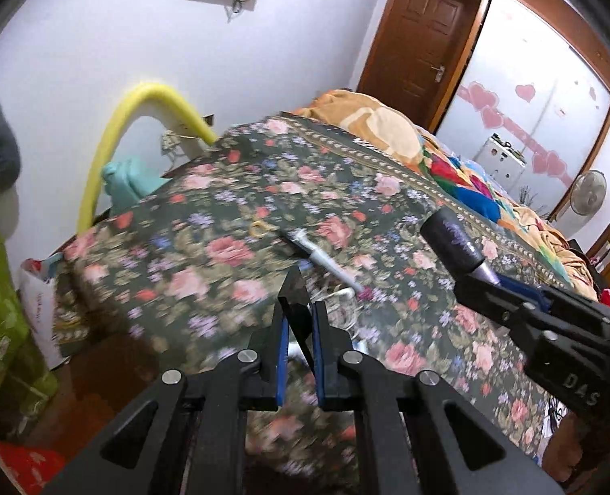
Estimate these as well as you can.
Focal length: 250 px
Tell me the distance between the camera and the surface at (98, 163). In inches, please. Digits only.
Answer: 23.1
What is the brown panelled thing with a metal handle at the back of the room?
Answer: It is a door.
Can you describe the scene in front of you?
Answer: I'm looking at a bedroom with a bed covered in a dark floral spread, with a few small items lying on it and colourful bedding heaped at the far side. Behind it are a white wall, a brown door and white panels decorated with pink hearts. My black gripper is in the foreground, and a curved yellow tube stands by the wall on the left.
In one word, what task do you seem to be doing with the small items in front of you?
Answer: Tidying
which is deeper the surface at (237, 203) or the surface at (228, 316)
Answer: surface at (237, 203)
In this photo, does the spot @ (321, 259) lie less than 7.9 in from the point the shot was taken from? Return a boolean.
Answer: false
